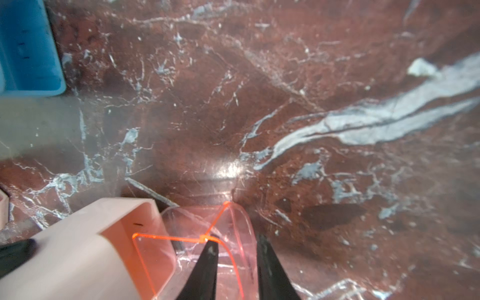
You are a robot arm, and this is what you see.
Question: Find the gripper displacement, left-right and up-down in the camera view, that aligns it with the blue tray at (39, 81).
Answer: left 12.9 cm, up 7.5 cm

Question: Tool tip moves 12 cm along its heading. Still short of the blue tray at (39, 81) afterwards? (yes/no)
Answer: no

